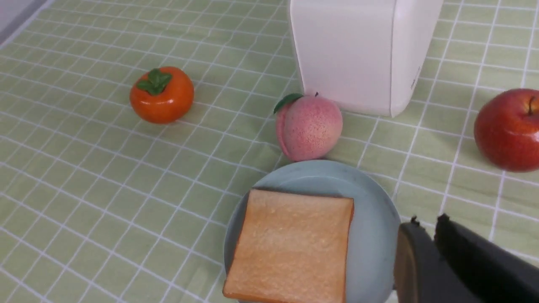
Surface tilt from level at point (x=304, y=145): 73°
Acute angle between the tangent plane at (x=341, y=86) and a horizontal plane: 86°
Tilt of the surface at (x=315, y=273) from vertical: 85°
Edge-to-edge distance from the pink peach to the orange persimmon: 163 mm
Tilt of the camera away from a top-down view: 39°
